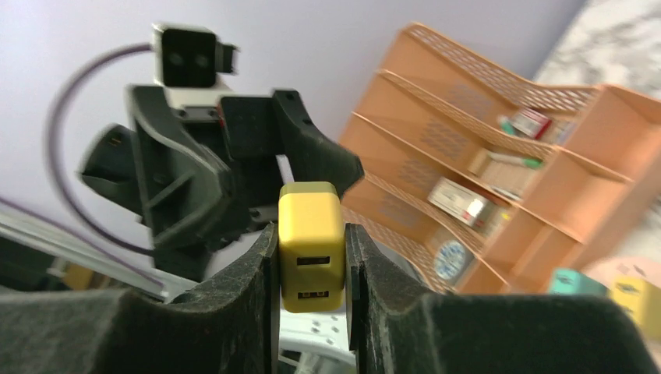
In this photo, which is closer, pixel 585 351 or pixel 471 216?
pixel 585 351

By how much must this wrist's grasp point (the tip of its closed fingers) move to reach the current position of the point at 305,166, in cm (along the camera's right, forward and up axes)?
(-1.1, 7.4, 3.3)

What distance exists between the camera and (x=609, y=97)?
0.378 m

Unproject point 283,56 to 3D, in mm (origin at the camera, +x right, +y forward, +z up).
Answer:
(-93, 629, 248)

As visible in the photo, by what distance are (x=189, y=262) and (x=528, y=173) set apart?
50.7 centimetres

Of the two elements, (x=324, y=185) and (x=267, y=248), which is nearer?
(x=267, y=248)

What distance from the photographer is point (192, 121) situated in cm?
23.1

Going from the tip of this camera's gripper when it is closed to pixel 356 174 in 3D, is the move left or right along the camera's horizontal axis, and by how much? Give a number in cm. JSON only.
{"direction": "right", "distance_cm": 1.9}

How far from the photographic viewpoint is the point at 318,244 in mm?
124

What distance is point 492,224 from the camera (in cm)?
55.4

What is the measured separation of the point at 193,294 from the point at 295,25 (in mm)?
631

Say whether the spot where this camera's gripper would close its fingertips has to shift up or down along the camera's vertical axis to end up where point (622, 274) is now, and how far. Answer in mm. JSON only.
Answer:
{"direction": "down", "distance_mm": 65}

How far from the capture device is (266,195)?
24.5cm

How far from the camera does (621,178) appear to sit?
36.0cm

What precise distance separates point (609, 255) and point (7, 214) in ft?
3.099

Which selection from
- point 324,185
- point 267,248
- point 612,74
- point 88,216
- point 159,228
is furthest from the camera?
point 88,216

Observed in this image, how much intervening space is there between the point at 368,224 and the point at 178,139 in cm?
50.5

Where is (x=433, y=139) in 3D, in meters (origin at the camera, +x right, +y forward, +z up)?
(0.190, 0.635, 0.093)

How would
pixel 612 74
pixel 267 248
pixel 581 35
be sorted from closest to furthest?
pixel 267 248 → pixel 612 74 → pixel 581 35

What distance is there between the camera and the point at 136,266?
0.679 meters

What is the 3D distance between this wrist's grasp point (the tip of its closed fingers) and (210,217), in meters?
0.055

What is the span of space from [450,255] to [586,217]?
0.176 meters

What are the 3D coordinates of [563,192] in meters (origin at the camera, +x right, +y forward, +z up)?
(0.280, 0.407, -0.004)

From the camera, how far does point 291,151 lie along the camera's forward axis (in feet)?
0.780

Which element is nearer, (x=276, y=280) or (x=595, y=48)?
(x=276, y=280)

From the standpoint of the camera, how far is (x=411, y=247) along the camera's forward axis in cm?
65.2

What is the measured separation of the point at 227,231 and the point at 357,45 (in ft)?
1.740
